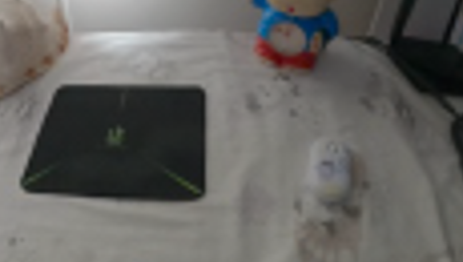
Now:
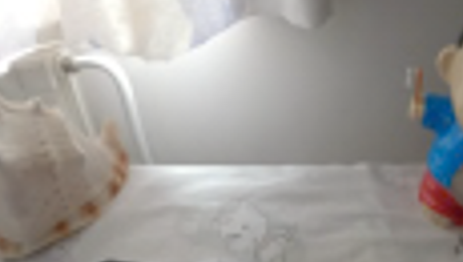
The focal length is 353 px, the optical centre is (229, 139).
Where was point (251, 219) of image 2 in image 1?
[148, 58]
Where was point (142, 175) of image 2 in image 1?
[78, 39]
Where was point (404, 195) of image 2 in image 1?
[244, 48]
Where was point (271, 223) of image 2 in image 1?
[160, 60]
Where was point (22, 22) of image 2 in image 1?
out of view
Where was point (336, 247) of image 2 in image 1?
[198, 72]
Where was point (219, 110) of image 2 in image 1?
[126, 2]
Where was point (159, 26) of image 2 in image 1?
out of view
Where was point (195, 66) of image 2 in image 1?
out of view
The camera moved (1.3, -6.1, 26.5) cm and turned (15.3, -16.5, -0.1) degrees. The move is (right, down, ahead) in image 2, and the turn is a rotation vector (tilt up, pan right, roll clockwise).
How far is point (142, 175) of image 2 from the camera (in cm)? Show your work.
Match in image 1: (78, 39)
Lens distortion: too large to triangulate
Depth by eye ≈ 45.4 cm
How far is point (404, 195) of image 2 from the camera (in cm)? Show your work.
Match in image 1: (244, 48)
Lens distortion: too large to triangulate
Depth by eye ≈ 36.5 cm
